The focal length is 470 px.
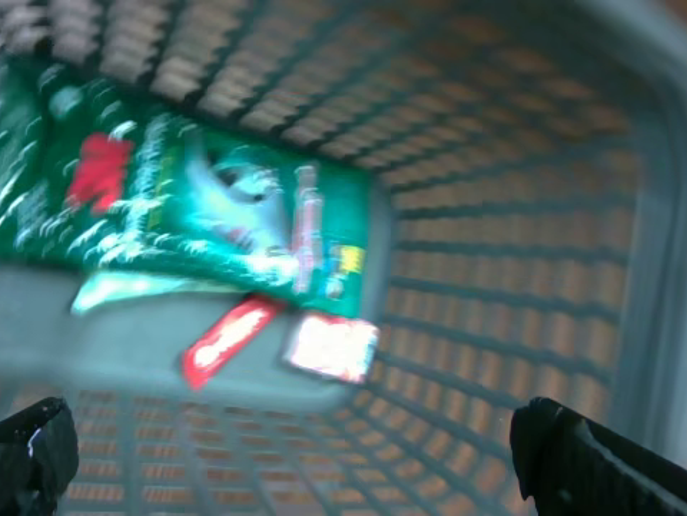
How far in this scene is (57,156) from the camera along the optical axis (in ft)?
0.989

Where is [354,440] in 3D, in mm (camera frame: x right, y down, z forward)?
(8, 151, 386)

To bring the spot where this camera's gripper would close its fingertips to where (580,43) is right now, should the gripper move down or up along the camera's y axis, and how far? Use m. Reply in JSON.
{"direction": "up", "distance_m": 0.136}

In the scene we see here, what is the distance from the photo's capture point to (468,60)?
0.259 m

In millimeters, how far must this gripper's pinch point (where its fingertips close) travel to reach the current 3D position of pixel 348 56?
230

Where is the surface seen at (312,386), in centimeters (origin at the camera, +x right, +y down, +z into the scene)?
(-2.9, 11.7, 42.5)

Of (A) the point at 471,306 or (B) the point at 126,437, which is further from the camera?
(A) the point at 471,306

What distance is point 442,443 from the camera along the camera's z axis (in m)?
0.347

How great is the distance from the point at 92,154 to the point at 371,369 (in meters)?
0.293

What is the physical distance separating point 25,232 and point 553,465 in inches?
12.50

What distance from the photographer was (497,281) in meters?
0.355

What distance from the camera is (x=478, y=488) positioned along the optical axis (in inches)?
12.09

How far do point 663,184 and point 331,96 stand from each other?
0.647 feet

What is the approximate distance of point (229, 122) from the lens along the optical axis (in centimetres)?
36.8

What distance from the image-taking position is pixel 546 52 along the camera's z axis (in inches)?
9.52

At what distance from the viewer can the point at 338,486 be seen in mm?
305

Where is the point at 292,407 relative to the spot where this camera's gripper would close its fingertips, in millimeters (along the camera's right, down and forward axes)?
(-36, 99, 317)

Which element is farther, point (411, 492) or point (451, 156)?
point (451, 156)

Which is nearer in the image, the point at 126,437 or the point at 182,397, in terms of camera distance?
the point at 126,437

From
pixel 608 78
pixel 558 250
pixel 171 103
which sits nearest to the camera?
pixel 608 78

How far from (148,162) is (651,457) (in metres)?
0.333

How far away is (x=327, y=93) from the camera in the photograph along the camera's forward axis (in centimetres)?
30.9

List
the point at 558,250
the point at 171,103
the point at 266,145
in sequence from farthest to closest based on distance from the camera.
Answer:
the point at 266,145, the point at 171,103, the point at 558,250

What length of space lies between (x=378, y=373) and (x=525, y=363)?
0.469 feet

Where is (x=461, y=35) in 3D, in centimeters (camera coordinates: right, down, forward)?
(5.9, -11.3, 24.0)

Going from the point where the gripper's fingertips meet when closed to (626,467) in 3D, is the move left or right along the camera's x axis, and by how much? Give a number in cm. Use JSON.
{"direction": "right", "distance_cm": 5.1}

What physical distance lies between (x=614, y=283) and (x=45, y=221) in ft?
1.163
